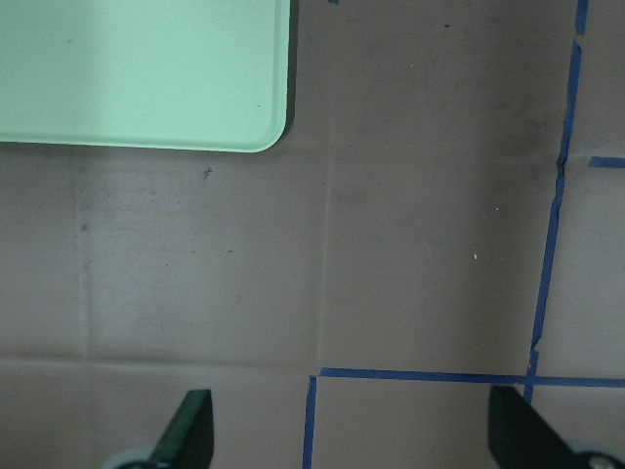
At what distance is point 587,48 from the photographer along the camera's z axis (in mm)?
430

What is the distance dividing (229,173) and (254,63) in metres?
0.107

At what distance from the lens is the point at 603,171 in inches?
17.74

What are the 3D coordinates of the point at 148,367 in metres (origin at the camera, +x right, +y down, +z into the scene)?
(-0.177, 0.142, 0.487)

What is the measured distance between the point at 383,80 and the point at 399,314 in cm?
23.6

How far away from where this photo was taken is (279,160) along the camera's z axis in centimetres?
44.8

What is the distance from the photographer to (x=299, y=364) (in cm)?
48.8

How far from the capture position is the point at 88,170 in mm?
448

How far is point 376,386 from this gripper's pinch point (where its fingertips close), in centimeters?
35.3

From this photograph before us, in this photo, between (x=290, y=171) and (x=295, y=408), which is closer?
(x=290, y=171)

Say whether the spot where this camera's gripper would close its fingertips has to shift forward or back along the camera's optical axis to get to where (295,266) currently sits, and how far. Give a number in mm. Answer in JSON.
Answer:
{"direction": "forward", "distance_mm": 307}

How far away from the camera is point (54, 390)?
49.1 cm

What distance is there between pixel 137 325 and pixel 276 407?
17.4 centimetres

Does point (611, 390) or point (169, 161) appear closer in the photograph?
point (169, 161)

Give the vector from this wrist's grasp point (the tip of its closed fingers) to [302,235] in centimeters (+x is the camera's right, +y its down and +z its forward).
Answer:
(-2.4, -5.8, 30.1)

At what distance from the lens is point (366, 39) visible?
42.8cm

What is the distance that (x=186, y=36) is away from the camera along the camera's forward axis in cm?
42.4

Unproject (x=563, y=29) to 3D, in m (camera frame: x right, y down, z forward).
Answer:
(0.237, -0.195, 0.427)

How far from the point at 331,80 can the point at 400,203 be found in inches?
5.43

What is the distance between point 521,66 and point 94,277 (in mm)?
474

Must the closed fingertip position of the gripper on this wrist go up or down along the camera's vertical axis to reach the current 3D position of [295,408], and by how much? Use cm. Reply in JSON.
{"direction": "down", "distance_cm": 13.2}

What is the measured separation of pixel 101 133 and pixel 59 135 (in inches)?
1.63

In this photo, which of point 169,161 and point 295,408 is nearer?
point 169,161

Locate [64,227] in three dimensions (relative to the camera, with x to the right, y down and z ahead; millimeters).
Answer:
(-252, -9, 458)

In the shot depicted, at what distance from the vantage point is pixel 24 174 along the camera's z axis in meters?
0.448
